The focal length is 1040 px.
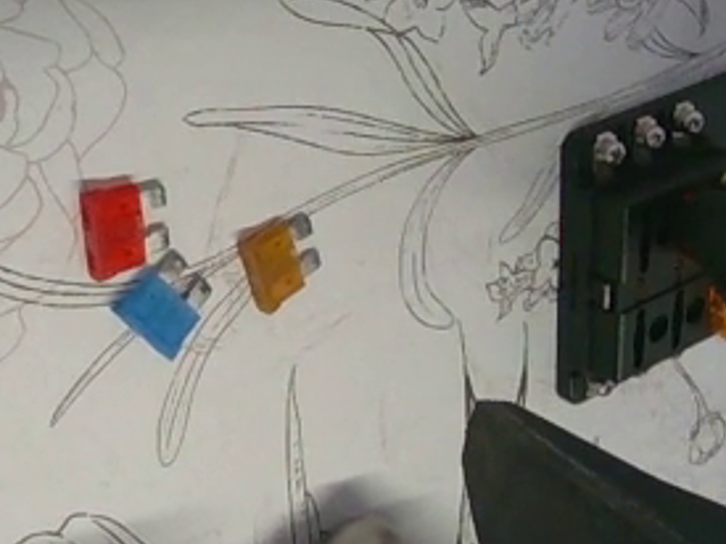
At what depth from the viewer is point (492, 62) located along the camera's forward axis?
264mm

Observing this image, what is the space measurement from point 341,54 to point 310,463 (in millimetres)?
106

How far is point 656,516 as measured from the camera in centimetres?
10.2

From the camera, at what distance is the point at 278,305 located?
0.243 meters

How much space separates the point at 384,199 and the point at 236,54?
57mm

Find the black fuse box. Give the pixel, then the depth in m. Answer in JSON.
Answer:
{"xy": [642, 238], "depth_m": 0.289}

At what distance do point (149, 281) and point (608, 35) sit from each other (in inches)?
5.59

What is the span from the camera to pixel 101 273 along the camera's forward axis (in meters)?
0.212

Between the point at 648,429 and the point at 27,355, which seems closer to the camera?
the point at 27,355

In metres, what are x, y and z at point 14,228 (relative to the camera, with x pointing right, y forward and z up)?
(-0.070, 0.199, 0.009)

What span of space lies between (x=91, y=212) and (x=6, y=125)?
26 millimetres

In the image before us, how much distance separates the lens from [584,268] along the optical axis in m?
0.297

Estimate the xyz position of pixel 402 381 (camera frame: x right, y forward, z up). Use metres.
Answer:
(0.010, 0.283, -0.029)

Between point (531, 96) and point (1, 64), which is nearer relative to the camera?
point (1, 64)

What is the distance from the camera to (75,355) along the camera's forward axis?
218 millimetres

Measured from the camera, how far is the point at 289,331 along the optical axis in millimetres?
253

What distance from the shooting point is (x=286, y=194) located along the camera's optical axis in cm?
23.9

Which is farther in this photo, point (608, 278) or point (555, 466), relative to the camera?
point (608, 278)
